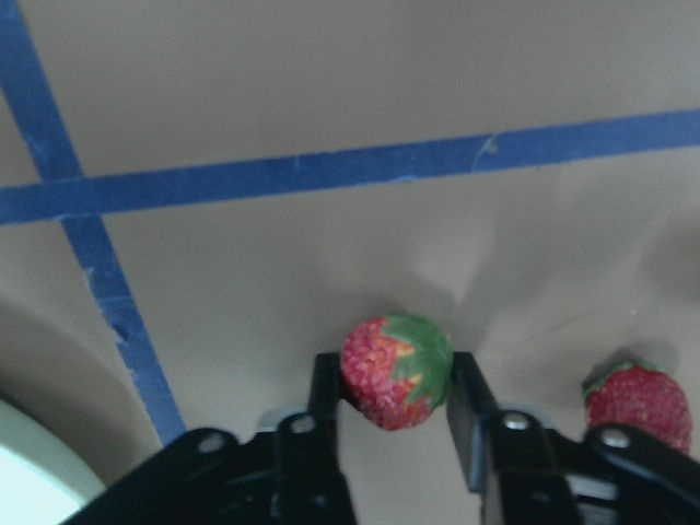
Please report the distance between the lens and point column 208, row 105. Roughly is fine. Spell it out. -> one hundred ten millimetres
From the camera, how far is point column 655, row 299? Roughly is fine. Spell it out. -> one hundred fifty-seven millimetres
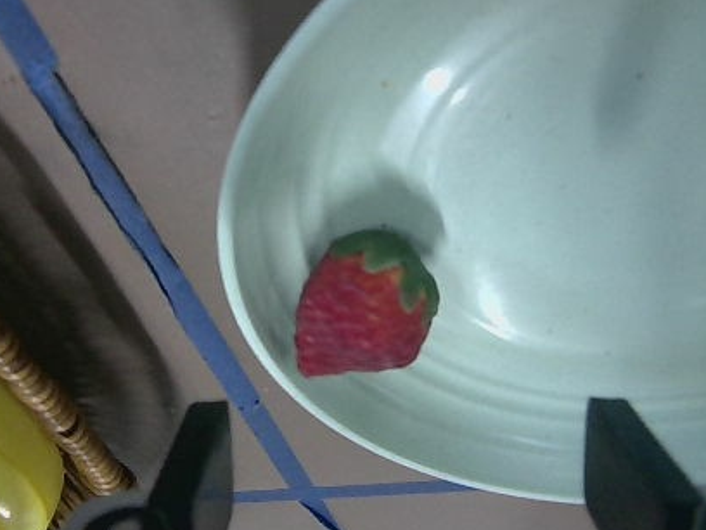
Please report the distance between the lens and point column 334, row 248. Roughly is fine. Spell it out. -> one hundred eighty-four millimetres
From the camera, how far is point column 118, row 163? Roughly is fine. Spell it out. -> one hundred eighty-two millimetres
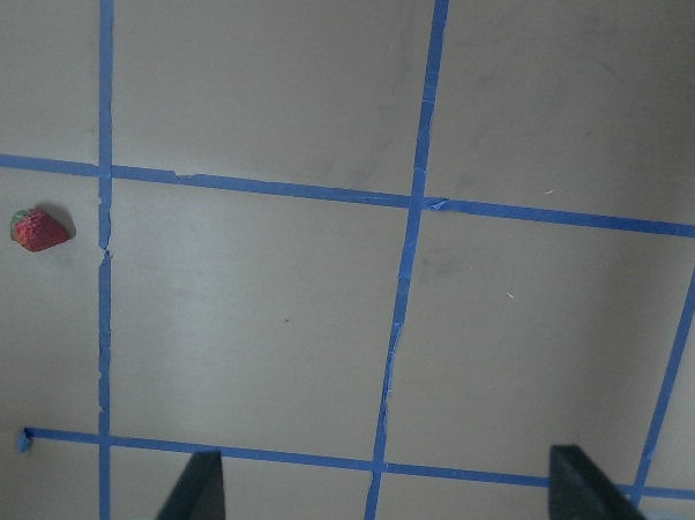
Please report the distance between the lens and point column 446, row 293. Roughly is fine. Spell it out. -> four hundred thirty-seven millimetres
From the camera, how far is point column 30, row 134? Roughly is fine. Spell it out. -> four hundred seven millimetres
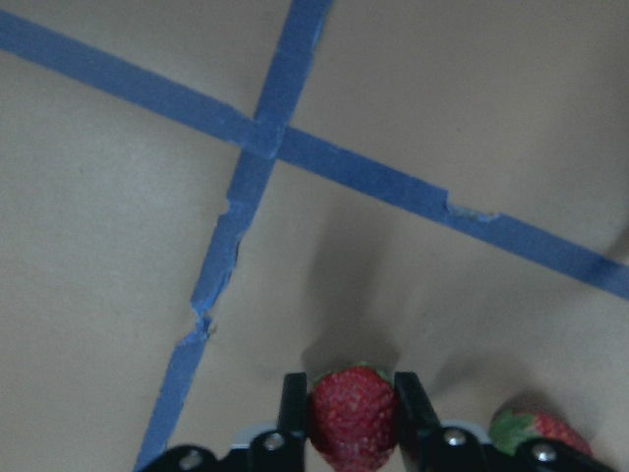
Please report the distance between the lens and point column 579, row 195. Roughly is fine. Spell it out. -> one hundred twenty-seven millimetres
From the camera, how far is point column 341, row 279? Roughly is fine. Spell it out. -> one hundred forty-two millimetres
